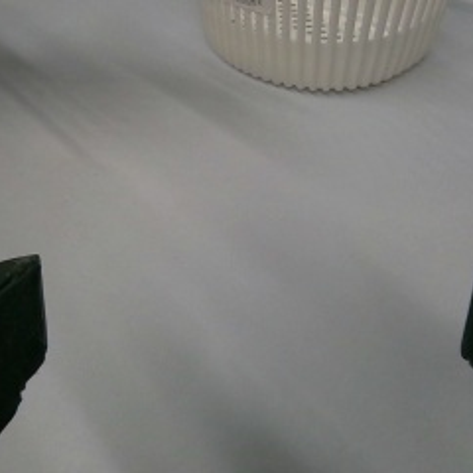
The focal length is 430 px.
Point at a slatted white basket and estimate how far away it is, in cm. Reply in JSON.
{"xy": [316, 44], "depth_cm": 21.9}
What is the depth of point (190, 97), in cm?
25.9
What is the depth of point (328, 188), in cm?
20.3
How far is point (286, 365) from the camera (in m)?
0.155
